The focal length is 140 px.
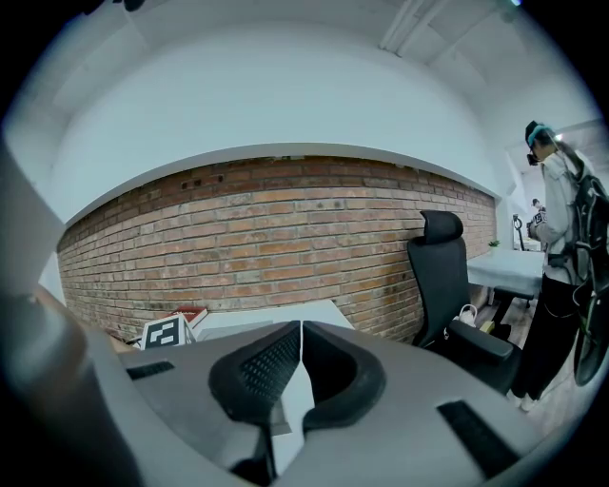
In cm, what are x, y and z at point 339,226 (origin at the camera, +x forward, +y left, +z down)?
(64.0, -15.3, -8.7)

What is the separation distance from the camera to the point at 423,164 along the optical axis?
23.42 inches

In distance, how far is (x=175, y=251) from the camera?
1.747 ft

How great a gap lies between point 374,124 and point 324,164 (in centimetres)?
30.9

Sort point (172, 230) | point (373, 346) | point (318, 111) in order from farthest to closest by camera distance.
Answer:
point (172, 230) > point (318, 111) > point (373, 346)

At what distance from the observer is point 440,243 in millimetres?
566

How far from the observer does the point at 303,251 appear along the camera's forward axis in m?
0.622

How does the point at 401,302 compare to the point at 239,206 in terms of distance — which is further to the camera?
the point at 401,302

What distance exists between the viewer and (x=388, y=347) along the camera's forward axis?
2.34 inches

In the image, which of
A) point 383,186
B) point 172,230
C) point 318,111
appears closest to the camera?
point 318,111

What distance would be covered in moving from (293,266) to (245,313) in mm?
303

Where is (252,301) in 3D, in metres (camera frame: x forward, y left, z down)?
(0.598, 0.235, 0.250)

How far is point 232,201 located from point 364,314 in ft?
2.760

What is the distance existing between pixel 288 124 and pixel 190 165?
44.2cm

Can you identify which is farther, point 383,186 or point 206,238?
point 383,186

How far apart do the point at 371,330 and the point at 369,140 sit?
0.952 metres

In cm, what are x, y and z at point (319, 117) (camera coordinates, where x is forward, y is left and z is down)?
(47.3, -5.7, -52.7)

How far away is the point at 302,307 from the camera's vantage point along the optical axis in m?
0.601

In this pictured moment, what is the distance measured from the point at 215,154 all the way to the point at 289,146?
0.291 meters

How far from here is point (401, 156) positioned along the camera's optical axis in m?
0.553

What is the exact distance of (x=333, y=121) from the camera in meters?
0.482

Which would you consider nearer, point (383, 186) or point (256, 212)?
point (256, 212)

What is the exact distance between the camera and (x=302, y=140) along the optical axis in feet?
1.542
